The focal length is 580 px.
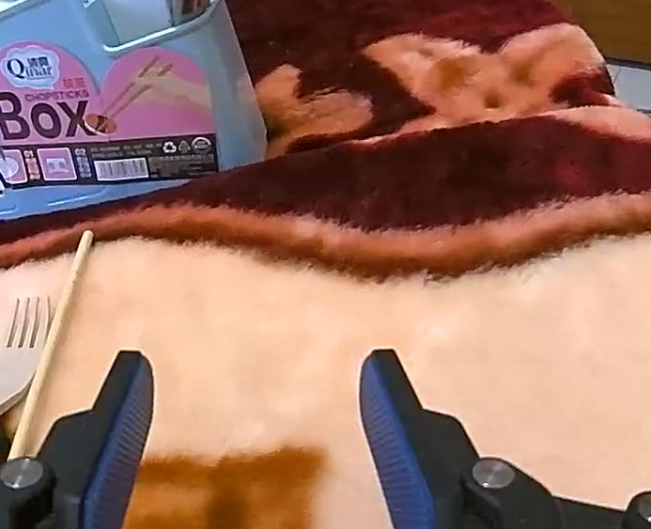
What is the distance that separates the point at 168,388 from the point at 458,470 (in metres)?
0.123

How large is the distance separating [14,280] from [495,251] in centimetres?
20.7

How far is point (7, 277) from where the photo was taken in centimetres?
24.2

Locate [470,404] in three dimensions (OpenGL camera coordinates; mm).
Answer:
(41, -39, -156)

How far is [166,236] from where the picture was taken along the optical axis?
0.238m

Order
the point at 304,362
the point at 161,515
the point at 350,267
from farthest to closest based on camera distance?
the point at 350,267 → the point at 304,362 → the point at 161,515

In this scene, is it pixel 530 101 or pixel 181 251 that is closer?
pixel 181 251

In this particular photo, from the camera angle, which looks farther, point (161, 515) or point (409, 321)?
point (409, 321)

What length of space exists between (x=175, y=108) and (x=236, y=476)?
163 mm

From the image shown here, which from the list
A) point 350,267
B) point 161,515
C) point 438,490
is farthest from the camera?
point 350,267

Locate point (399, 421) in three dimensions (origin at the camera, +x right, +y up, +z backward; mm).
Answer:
(13, -27, -95)

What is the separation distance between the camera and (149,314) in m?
0.207

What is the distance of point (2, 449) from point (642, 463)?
197 mm

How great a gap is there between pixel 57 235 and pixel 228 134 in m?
0.097

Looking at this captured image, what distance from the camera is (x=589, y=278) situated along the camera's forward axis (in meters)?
0.174

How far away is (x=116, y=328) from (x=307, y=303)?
0.239 feet

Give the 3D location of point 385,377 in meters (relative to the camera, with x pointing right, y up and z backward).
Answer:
(0.012, -0.022, -0.110)

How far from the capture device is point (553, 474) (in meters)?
0.135

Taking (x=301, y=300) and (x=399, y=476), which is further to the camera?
(x=301, y=300)

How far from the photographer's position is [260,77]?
32.6 centimetres

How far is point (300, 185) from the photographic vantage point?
242mm

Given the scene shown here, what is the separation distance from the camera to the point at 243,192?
0.248 metres

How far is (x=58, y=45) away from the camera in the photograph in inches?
8.54
